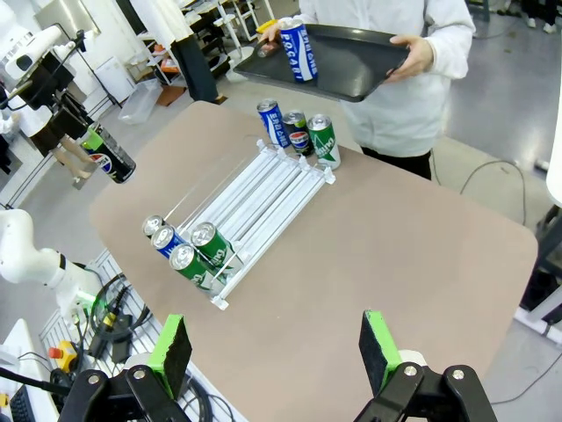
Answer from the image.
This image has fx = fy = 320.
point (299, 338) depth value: 54 centimeters
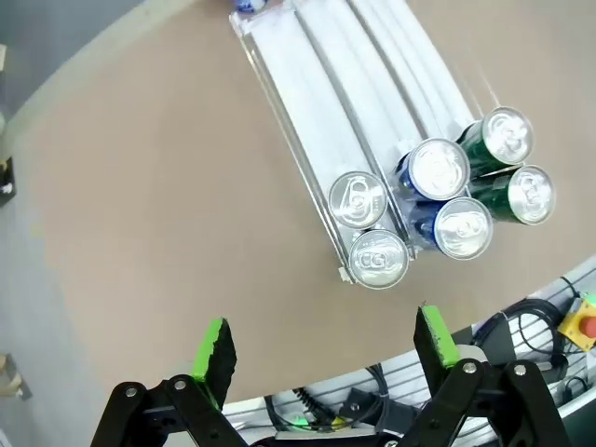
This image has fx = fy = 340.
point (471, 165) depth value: 31 centimeters
